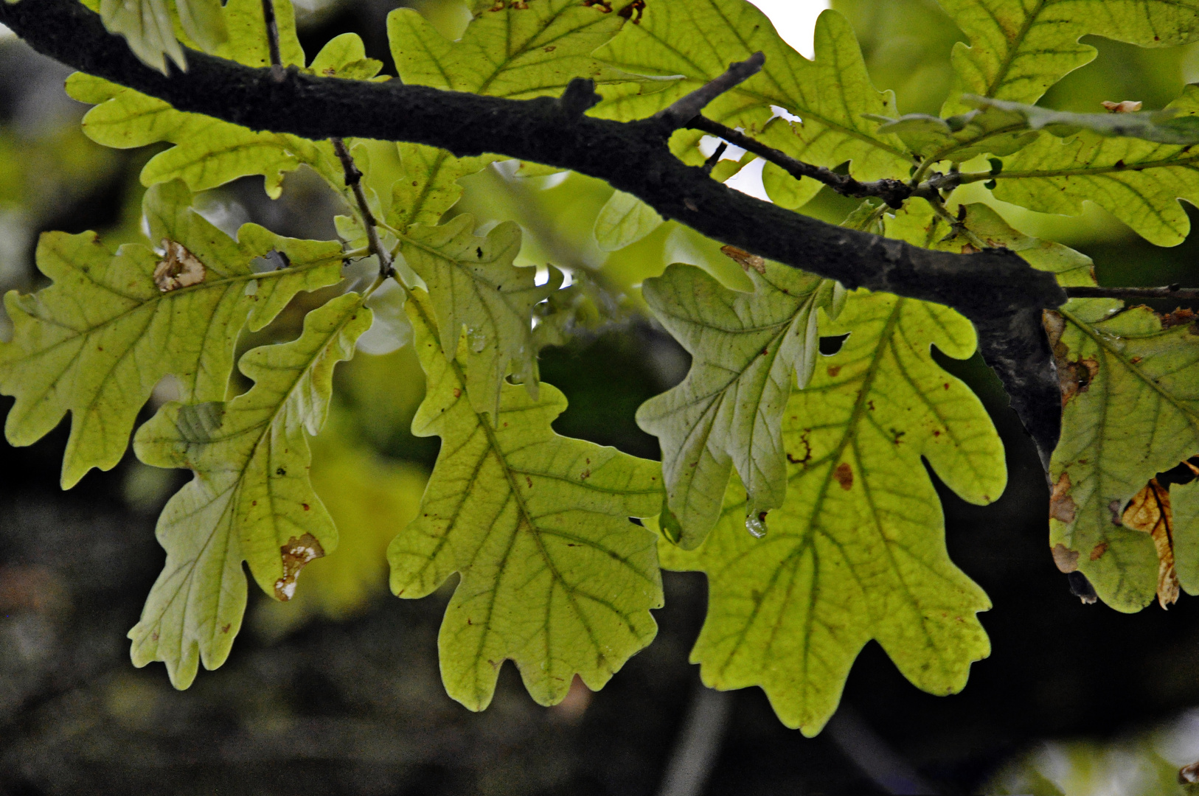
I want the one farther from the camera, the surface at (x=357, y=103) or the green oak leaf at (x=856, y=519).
the green oak leaf at (x=856, y=519)
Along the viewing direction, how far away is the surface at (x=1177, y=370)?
about 0.177 meters
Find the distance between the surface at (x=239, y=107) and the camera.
about 0.143 meters
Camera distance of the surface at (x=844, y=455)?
about 0.210 meters
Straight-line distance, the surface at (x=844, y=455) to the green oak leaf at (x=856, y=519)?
about 0.013 meters
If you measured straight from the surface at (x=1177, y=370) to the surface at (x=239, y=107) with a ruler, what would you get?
about 0.156 meters
